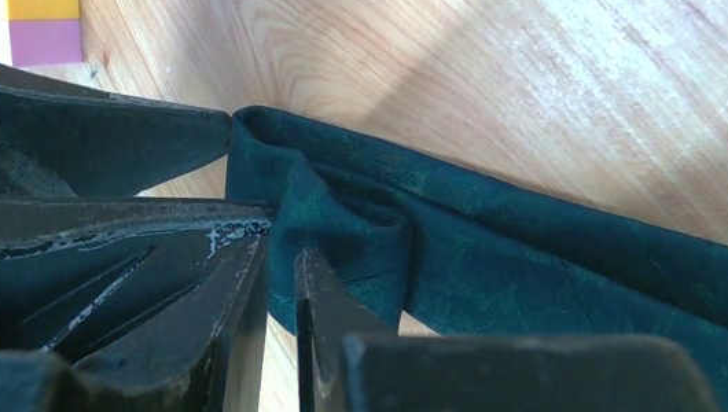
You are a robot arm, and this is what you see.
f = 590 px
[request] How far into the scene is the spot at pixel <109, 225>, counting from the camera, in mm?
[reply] 131mm
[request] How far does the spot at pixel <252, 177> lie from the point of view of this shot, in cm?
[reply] 17.6cm
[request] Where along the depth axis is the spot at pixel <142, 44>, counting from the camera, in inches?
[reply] 8.8in
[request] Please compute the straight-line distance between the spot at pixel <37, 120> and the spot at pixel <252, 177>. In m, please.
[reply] 0.063m
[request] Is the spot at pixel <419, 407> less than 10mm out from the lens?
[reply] no
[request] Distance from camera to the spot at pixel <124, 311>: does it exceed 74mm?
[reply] yes
